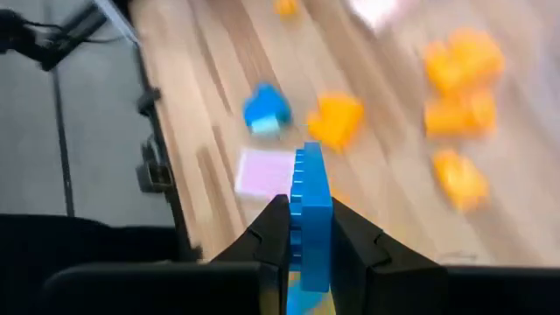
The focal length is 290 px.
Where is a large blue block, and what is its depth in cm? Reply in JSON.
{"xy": [267, 113], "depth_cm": 40.3}
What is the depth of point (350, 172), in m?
0.375
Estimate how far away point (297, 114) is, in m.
0.420
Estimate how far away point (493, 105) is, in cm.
28.1
